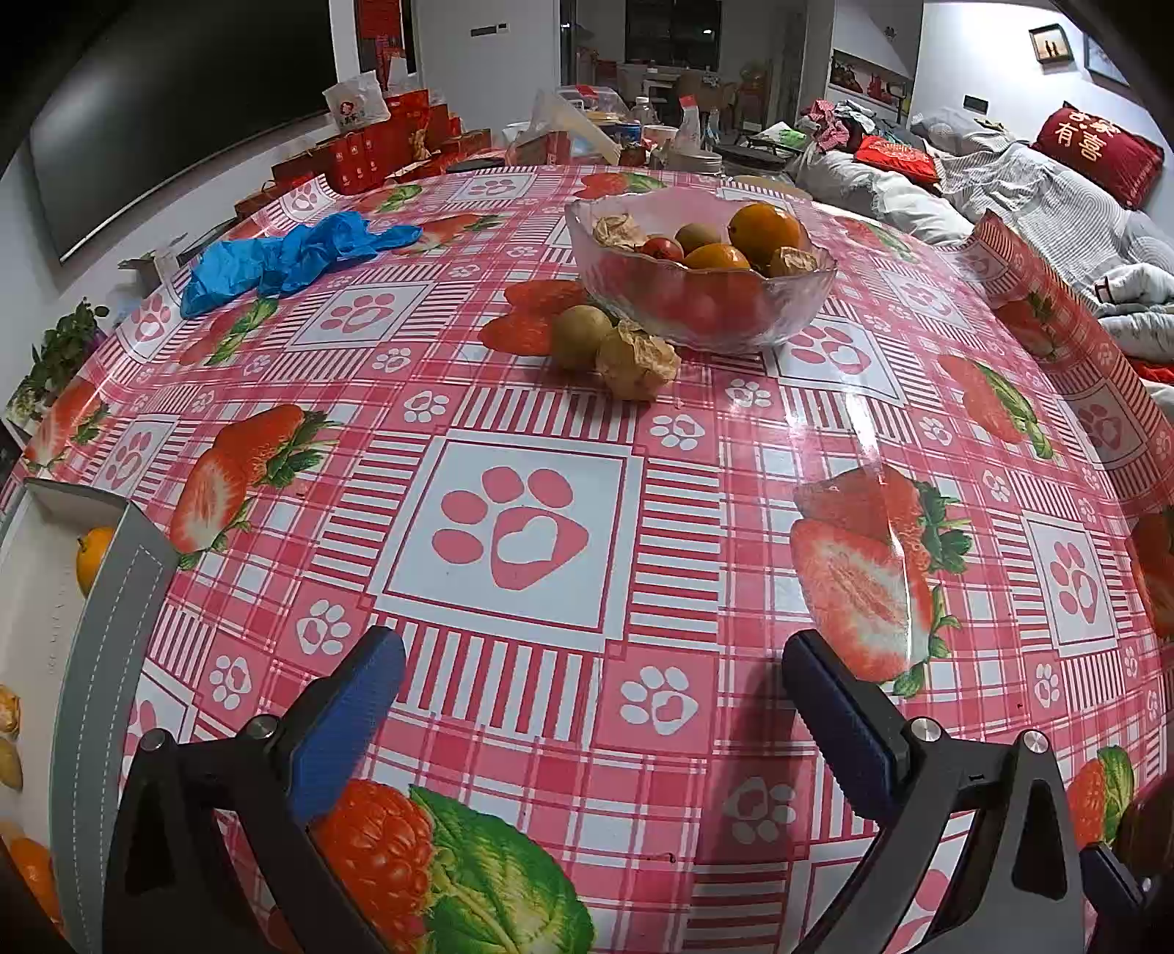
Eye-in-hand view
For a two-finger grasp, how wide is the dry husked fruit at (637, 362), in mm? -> About 27 millimetres.
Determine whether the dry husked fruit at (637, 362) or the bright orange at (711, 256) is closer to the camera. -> The dry husked fruit.
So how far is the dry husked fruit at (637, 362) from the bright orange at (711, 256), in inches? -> About 3.1 inches.
